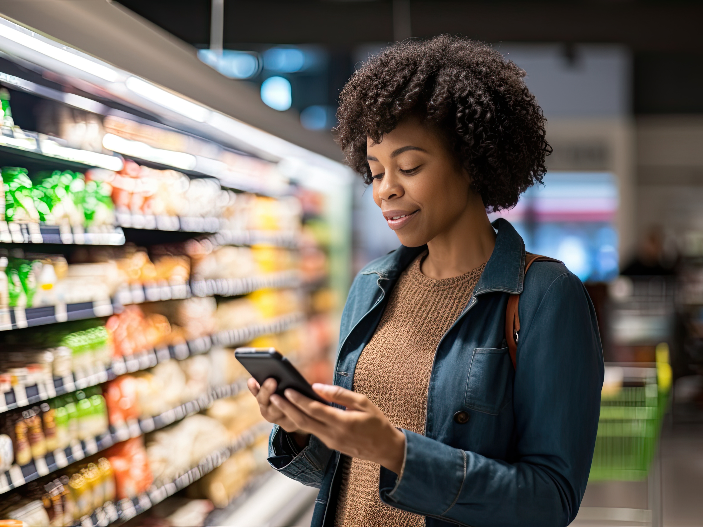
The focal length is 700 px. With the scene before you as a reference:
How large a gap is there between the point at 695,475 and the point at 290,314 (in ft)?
12.4

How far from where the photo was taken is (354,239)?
6.50 m

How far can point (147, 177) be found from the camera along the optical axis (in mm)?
3441

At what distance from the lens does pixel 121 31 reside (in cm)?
248

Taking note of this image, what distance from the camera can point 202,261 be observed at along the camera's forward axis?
3.98 metres

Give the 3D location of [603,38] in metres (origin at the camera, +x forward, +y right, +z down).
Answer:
(7.27, 2.62, -2.34)

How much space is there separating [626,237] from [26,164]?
964 centimetres

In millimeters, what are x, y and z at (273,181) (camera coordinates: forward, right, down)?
(4953, -553, -579)

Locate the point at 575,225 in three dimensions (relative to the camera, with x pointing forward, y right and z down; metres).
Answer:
(10.49, 3.37, -0.57)

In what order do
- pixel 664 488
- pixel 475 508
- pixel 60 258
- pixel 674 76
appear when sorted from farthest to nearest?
pixel 674 76, pixel 664 488, pixel 60 258, pixel 475 508

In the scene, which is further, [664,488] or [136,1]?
[136,1]

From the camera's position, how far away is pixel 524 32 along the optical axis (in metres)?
7.17

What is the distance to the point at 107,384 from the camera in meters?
3.10

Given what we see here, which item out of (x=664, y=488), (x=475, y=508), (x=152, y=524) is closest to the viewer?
(x=475, y=508)

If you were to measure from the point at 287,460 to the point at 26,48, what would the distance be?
1603 mm

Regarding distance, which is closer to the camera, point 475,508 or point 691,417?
point 475,508

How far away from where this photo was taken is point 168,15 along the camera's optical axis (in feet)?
23.9

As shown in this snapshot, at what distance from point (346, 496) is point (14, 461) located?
58.5 inches

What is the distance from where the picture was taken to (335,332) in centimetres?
614

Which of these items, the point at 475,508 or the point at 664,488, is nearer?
the point at 475,508

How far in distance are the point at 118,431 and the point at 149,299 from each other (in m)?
0.62

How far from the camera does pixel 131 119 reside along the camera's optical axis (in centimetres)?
315

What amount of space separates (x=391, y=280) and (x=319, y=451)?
416 mm
